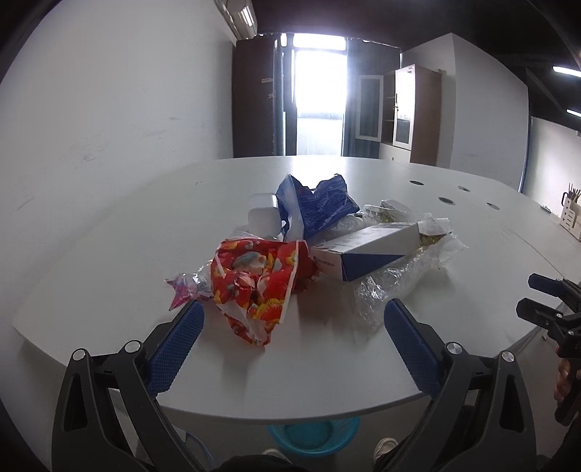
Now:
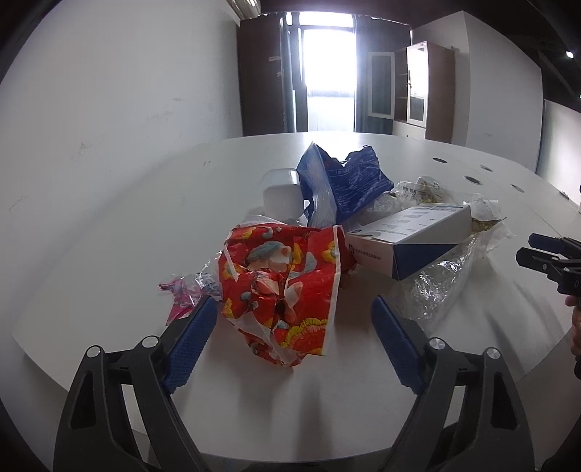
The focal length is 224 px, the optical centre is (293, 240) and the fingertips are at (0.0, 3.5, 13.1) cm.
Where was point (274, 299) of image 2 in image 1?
[250, 289]
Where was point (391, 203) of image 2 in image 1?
[353, 223]
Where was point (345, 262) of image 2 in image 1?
[306, 267]
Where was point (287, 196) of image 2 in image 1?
[268, 217]
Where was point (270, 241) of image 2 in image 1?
[250, 251]
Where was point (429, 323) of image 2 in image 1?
[373, 315]
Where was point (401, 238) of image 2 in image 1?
[348, 249]
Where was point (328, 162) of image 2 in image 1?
[300, 190]
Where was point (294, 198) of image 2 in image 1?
[273, 218]
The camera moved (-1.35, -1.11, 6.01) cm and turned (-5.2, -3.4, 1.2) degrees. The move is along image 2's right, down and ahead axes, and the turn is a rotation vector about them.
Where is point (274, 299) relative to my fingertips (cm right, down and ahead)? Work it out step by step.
In image 1: (250, 289)
Lens distortion: small
With the camera's turn undone = (250, 289) rotated by (5.2, 3.4, -1.2) degrees = (265, 268)
Parallax in y = 268 − 299 = -31 px
Pixels from centre = 268 − 240 = 28 px
Depth = (focal length × move down − pixels from centre × move ahead) / parallax = (224 × (-1.11) − 28 × 6.01) / (-31) = (-248.64 − 168.28) / (-31) = -416.92 / (-31) = 13.4 cm
Right of the camera = (x − centre x) × depth / focal length = (274 − 293) × 13.4 / 224 = -1.1 cm
Down from the camera = (y − centre y) × depth / focal length = (299 − 240) × 13.4 / 224 = 3.5 cm
Offset = (right, down, depth) − fingertips = (-1.1, 3.5, 13.4) − (0.0, 3.5, 13.1) = (-1.1, 0.0, 0.3) cm
Would closing now pinch that exact spot? yes
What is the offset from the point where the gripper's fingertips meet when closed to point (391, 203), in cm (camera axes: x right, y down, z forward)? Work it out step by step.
In image 1: (353, 223)
Lens distortion: too large to triangulate
Depth by eye ≈ 25.0 cm
Right of the camera ≈ 11.9 cm
Down from the camera ≈ -4.5 cm
Offset = (right, down, depth) − fingertips = (11.9, -4.5, 25.0) − (0.0, 3.5, 13.1) = (11.9, -8.0, 11.9) cm
Would closing now pinch that exact spot? no
